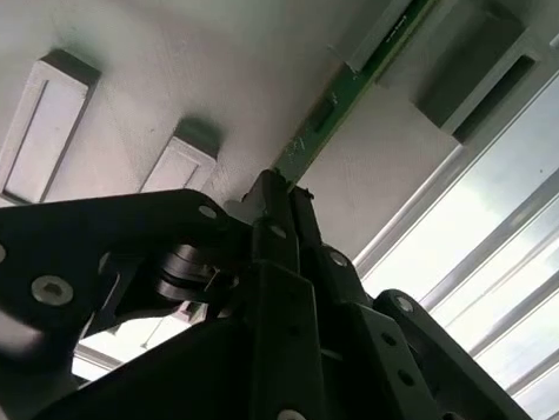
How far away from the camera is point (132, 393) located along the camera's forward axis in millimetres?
65

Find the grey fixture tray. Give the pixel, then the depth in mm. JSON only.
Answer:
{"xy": [167, 31], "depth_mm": 148}

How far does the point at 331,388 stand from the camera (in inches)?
3.43

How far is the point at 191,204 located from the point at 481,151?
124mm

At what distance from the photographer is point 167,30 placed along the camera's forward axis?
5.83 inches

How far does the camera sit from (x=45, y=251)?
0.08m

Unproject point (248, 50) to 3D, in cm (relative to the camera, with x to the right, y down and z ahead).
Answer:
(-1.0, -5.2, 15.3)

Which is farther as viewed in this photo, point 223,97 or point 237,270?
point 223,97

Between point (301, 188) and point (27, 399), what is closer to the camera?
point (27, 399)

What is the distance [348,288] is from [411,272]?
4.03 inches

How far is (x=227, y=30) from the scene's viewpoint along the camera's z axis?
150mm

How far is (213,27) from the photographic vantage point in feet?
0.49

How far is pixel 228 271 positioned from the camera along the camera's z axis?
0.12m

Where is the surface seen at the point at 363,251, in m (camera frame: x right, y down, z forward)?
(0.036, 0.018, 0.205)

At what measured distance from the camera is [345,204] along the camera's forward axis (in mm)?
184

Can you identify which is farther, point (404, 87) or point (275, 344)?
point (404, 87)

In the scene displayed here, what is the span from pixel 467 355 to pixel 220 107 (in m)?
0.11

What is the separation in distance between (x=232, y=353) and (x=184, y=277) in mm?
33
